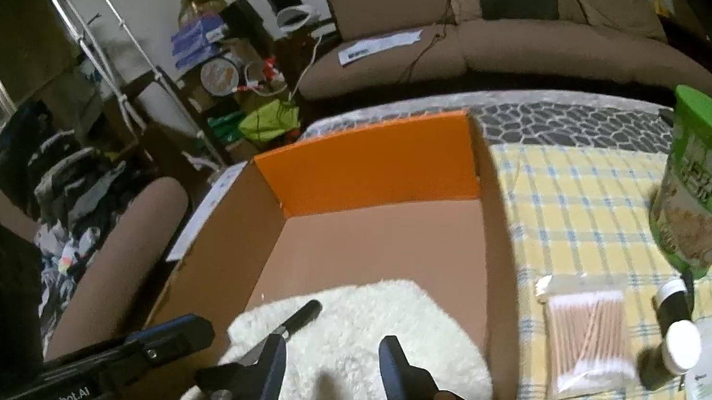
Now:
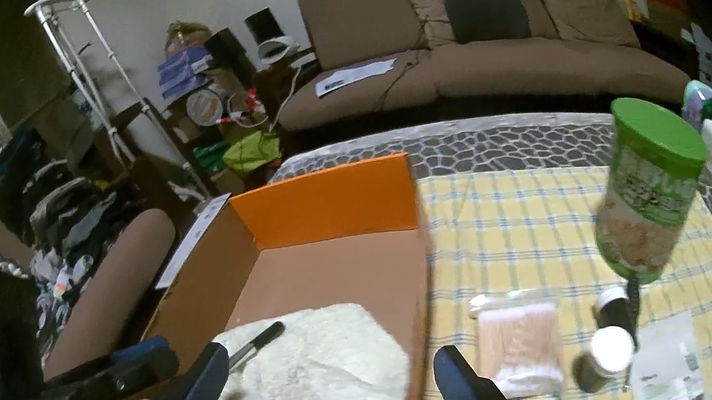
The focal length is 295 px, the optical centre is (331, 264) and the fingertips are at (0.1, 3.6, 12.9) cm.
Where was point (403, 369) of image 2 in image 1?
[473, 361]
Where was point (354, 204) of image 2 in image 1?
[401, 167]
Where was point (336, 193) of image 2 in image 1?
[381, 153]
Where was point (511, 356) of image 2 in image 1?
[586, 348]
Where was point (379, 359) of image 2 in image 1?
[440, 348]
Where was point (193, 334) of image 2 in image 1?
[210, 313]
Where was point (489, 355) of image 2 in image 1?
[564, 346]
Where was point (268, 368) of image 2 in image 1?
[305, 357]
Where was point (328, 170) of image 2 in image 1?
[372, 128]
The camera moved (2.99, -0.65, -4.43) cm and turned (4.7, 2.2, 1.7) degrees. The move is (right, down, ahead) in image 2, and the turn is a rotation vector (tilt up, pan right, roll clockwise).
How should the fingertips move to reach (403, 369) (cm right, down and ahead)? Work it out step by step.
Match in image 1: (473, 361)
Lens distortion: too large to triangulate
Depth ≈ 20.6 cm
Right of the camera ≈ 5.3 cm
Down from the camera ≈ 7.9 cm
Offset = (right, down, depth) - fingertips = (5.3, 7.9, 20.6) - (0.1, 3.6, 12.9) = (5.2, 4.3, 7.7) cm
Between the fingers? no
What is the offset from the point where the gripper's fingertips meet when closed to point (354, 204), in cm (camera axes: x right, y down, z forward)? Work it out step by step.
Match in image 1: (401, 167)
Lens distortion: too large to triangulate
Depth ≈ 31.5 cm
Right of the camera = (x - centre x) * depth / focal length = (354 - 331) * 31.5 / 295 = 2.5 cm
Down from the camera = (y - centre y) * depth / focal length = (204 - 264) * 31.5 / 295 = -6.4 cm
Offset = (right, down, depth) - fingertips = (2.5, -6.4, 31.5) - (0.1, 3.6, 12.9) = (2.4, -10.0, 18.6) cm
Between the fingers? no
